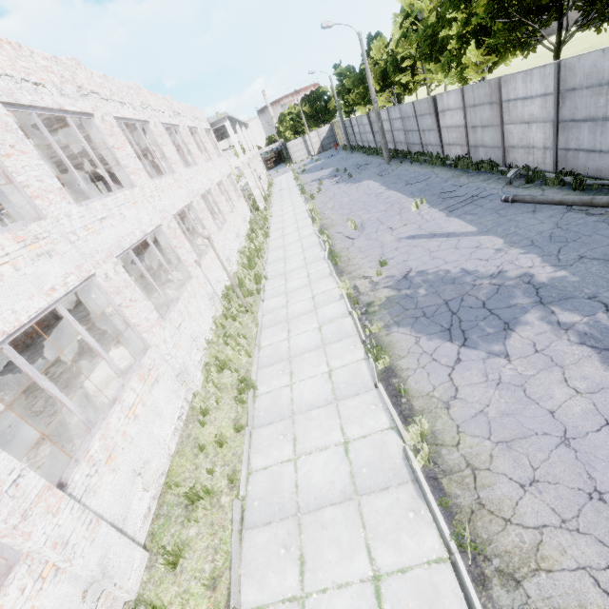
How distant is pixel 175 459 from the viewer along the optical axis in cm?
693

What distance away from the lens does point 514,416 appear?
4.96 metres

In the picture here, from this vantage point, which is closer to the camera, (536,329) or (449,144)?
(536,329)

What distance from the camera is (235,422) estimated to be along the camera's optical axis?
7168 mm

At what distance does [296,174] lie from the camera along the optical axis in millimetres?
39312

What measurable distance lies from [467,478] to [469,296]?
4.70m

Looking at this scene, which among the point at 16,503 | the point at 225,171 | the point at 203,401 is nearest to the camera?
the point at 16,503

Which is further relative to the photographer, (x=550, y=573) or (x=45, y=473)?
(x=45, y=473)

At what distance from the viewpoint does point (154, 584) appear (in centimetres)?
487

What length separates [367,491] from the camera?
191 inches

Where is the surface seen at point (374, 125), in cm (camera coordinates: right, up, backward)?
(713, 1830, -3106)

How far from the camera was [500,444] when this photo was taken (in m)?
4.69

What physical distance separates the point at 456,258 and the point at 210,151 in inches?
755

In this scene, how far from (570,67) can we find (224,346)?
47.7ft

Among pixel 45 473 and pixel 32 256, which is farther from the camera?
pixel 45 473

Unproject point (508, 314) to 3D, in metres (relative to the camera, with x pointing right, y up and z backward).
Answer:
(4.57, -0.22, -6.82)

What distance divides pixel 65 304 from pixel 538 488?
22301mm

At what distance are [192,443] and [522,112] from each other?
54.9ft

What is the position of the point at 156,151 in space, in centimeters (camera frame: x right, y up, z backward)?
(-662, 683, -1362)

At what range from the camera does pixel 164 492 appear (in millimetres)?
6281

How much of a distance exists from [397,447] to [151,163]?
28.9 m

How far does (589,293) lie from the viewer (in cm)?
646

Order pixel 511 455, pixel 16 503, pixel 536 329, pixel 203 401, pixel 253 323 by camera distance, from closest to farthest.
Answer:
pixel 16 503 < pixel 511 455 < pixel 536 329 < pixel 203 401 < pixel 253 323
